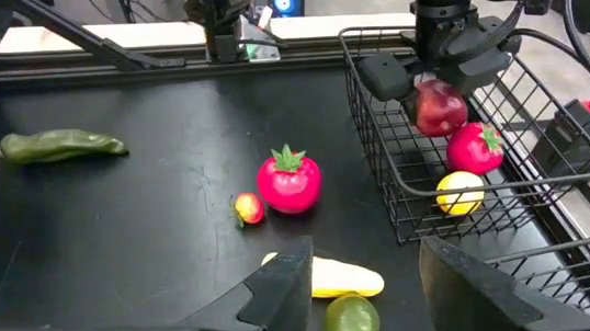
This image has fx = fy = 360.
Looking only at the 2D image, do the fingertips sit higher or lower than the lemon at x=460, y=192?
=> lower
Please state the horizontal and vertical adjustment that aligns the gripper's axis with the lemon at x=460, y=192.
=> right by 101 mm / down by 61 mm
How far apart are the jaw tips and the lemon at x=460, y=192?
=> approx. 251 mm
